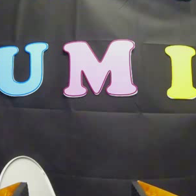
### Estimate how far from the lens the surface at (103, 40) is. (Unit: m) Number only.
1.017

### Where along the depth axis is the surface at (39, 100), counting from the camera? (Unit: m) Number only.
0.994

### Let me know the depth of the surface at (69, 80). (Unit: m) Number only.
0.994

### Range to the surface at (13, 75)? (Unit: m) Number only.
1.014

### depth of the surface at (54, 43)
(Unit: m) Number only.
1.024

